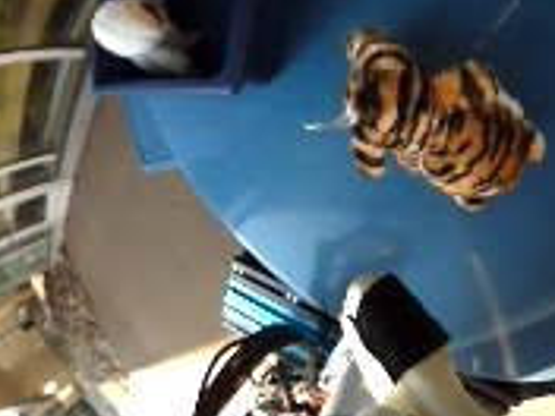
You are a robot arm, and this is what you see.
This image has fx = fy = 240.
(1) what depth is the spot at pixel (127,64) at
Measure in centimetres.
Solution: 28.2 centimetres
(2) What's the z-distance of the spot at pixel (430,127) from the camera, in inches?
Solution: 5.9 inches
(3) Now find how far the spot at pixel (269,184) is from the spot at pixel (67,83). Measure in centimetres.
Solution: 208.3 centimetres
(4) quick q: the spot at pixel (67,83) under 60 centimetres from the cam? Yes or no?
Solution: no
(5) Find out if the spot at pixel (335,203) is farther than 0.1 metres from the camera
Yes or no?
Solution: yes
